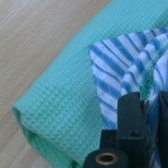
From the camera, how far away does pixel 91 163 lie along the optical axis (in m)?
0.067

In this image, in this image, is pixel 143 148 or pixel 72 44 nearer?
pixel 143 148

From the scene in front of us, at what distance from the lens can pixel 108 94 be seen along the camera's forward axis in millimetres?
142

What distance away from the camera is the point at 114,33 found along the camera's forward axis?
0.561 feet

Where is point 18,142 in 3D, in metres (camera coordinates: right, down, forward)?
(-0.039, 0.035, 0.169)

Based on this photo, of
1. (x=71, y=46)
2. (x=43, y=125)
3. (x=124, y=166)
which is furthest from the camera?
(x=71, y=46)

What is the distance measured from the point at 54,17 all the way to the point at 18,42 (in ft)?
0.107

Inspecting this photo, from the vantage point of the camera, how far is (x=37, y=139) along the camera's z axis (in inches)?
6.15

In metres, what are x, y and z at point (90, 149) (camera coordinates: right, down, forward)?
(0.003, 0.032, 0.134)

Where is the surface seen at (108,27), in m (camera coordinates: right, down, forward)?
(0.016, -0.036, 0.174)

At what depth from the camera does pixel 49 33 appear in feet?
0.672

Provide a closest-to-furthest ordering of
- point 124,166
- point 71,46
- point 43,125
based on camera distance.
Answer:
point 124,166, point 43,125, point 71,46

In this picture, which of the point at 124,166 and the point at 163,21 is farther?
the point at 163,21

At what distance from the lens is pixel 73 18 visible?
0.208 meters

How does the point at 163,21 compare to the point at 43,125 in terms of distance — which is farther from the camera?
the point at 163,21

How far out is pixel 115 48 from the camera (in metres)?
0.162

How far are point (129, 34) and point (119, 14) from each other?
0.020m

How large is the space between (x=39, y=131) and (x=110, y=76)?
47 mm

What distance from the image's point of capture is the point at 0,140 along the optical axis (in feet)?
0.562

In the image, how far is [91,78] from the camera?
15.2 centimetres

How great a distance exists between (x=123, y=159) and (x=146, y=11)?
0.433 feet

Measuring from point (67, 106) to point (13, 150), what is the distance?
4.8 centimetres

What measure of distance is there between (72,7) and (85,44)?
0.059 metres
